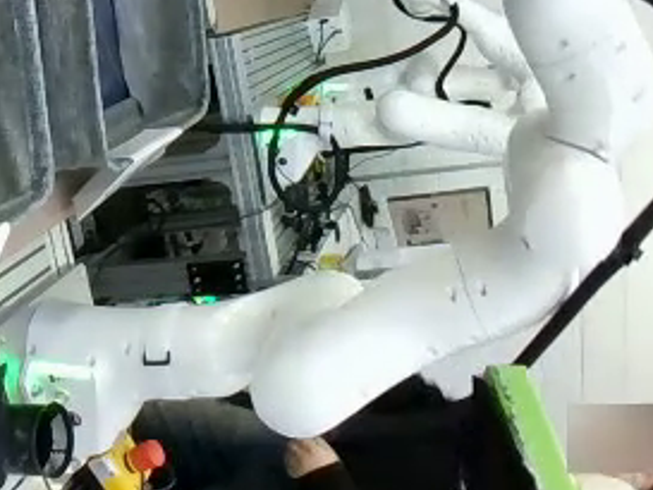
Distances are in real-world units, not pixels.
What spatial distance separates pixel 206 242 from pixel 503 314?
1534mm

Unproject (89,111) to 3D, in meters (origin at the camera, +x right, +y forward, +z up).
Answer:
(-0.207, 0.736, 0.117)

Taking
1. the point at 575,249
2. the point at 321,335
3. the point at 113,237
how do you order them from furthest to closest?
the point at 113,237 > the point at 321,335 > the point at 575,249

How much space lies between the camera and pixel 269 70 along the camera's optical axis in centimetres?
232.2

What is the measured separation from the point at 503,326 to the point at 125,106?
487 millimetres

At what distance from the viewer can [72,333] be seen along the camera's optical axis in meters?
0.980

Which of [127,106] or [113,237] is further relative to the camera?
[113,237]

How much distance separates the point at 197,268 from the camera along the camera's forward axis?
90.26 inches

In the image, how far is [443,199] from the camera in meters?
3.067

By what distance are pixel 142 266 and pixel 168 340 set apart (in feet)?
4.550

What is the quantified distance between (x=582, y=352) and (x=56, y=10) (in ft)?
11.440

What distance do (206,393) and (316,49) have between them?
208.9 cm

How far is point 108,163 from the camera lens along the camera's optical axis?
760 mm

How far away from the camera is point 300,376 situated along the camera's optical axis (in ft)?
2.895

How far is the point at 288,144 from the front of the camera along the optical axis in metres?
2.146

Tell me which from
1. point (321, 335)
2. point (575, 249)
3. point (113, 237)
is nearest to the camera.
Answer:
point (575, 249)

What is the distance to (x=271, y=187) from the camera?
2.132 m

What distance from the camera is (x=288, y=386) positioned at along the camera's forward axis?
0.886m

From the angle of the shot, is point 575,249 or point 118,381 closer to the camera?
point 575,249

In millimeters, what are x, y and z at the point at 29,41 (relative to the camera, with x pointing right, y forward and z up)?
(-221, 613, 152)

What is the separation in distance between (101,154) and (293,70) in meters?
1.891

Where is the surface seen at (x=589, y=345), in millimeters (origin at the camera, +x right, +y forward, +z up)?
(1196, 3811, -462)
